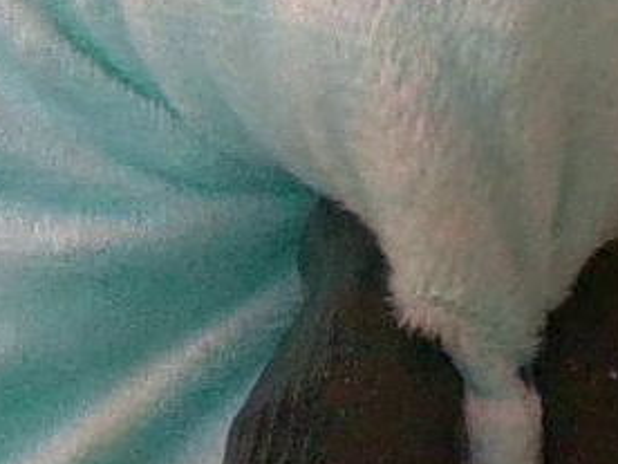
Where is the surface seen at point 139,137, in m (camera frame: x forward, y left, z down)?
(0.103, 0.019, -0.011)

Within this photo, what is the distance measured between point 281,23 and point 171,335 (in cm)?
4.9

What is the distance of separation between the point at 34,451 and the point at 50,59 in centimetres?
4.4

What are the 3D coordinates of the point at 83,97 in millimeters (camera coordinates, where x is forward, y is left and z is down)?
(106, 26, -16)

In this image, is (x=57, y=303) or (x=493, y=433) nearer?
(x=493, y=433)

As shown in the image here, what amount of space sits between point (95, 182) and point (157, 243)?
1.1 cm

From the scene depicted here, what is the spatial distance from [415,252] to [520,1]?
0.78 inches

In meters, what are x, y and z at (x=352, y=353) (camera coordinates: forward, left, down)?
(0.067, -0.003, 0.009)

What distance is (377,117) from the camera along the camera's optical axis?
0.213ft

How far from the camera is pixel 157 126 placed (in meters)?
0.101

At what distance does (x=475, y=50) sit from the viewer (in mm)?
62

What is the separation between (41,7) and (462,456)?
0.074 metres

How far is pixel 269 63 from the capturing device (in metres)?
0.073

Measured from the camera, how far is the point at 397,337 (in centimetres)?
6.8

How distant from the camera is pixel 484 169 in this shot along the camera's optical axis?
0.065 meters

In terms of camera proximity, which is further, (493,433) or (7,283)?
(7,283)

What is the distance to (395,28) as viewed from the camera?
0.063m

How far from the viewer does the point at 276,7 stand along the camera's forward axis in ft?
0.229

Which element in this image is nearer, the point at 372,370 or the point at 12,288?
the point at 372,370

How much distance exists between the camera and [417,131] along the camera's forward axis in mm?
64
